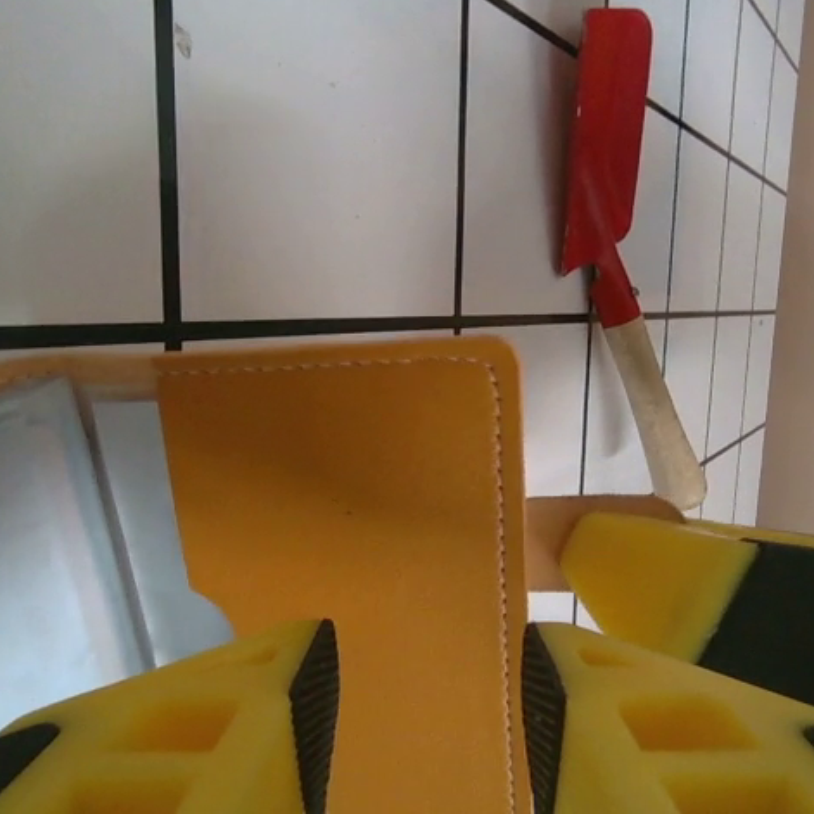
### In the end effector's frame, what displacement reaches the red spatula in cm? A rough figure will do.
Right by 7 centimeters; up by 7 centimeters; forward by 21 centimeters.

